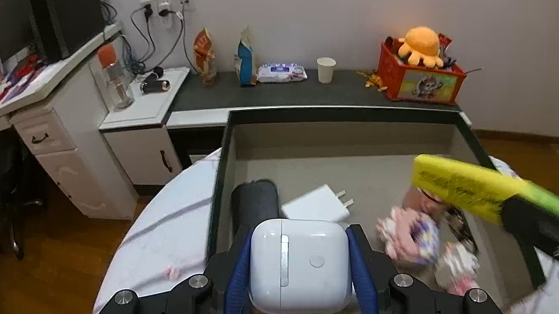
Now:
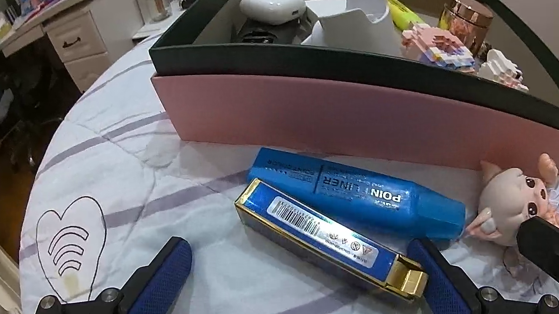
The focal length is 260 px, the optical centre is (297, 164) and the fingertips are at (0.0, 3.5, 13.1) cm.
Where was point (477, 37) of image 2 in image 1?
[445, 207]
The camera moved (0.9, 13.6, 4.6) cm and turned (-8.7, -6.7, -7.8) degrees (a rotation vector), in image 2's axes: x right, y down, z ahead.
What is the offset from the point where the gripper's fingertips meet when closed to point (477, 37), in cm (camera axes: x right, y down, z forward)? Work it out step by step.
Match in image 1: (445, 207)
Lens distortion: too large to triangulate
Depth ≈ 16.1 cm
Right of the camera ≈ 15.2 cm
Down from the camera ≈ -10.7 cm
From the fingertips = (right, down, depth) − fingertips = (15.2, -10.7, 16.1) − (0.0, 3.5, 13.1) = (15.2, -14.2, 3.0) cm
Is that point where the fingertips would close? no
